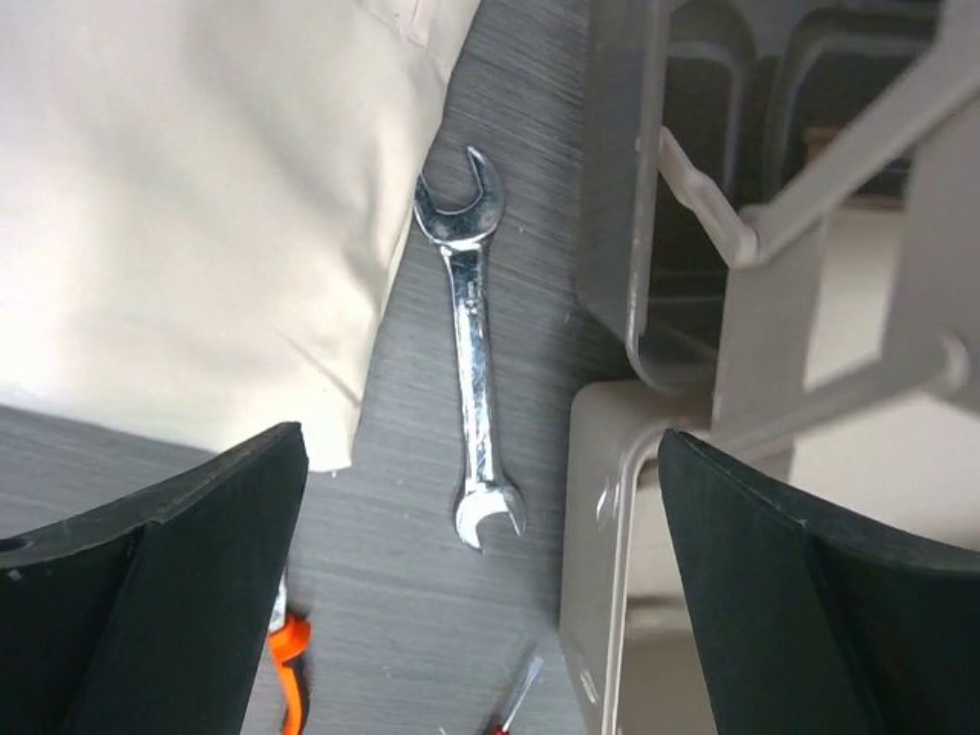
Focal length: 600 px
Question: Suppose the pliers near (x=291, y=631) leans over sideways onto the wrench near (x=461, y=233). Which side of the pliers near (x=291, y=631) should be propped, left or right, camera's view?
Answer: Right.

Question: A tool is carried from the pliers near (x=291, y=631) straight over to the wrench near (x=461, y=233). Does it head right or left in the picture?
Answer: Right.

